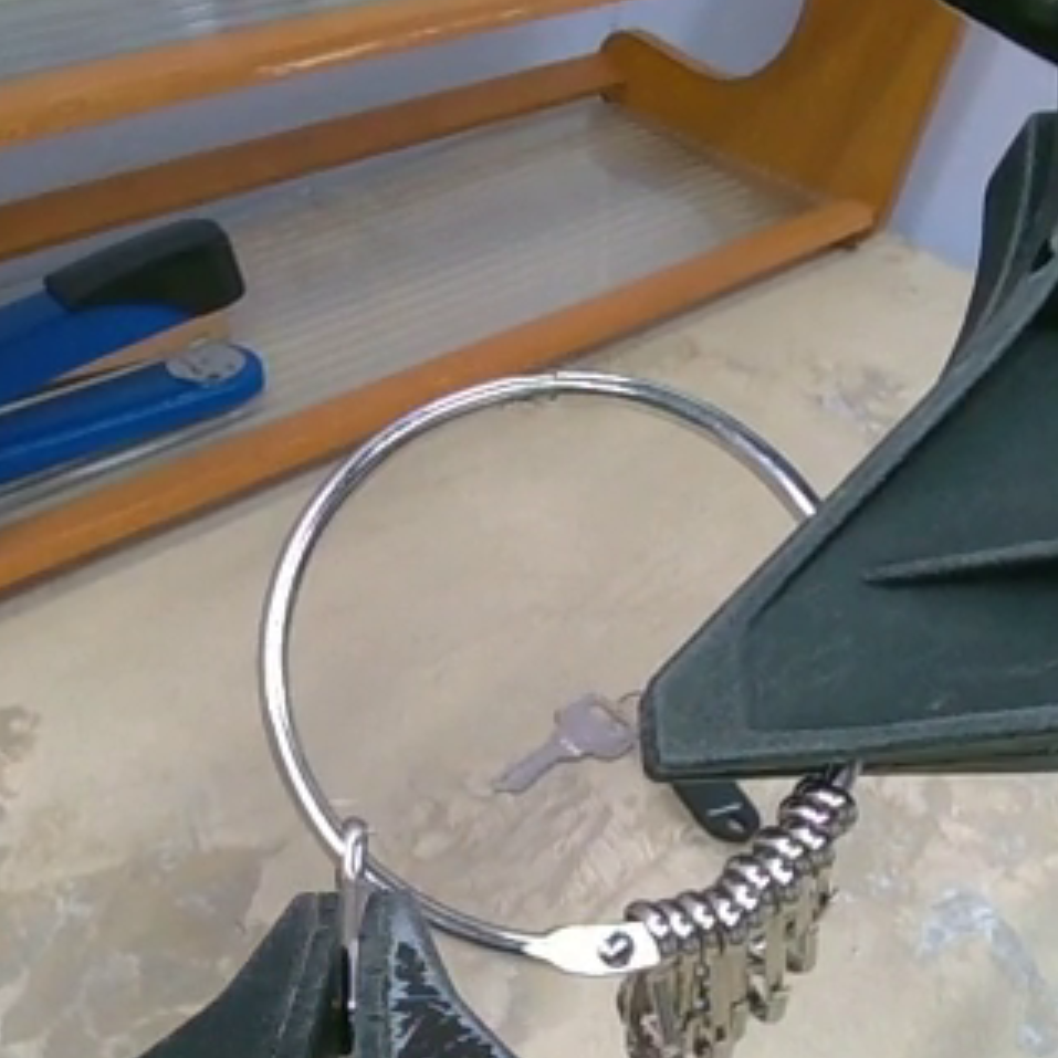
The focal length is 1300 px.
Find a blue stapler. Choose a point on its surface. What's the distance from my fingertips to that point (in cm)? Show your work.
Where the fingertips would meet: at (353, 925), depth ≈ 14.8 cm
Blue stapler: at (111, 363), depth ≈ 44.5 cm
Forward = object depth − fingertip depth = 44.5 − 14.8 = 29.7 cm
Right of the fingertips ≈ -10.0 cm
Down from the fingertips ≈ -14.4 cm
Straight-line distance = √(forward² + right² + down²) = √(29.7² + (-10.0)² + (-14.4)²) = 34.5 cm
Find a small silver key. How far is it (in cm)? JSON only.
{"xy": [595, 731], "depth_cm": 40.7}
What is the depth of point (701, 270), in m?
0.564
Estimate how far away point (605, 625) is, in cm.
44.0
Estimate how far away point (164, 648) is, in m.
0.410
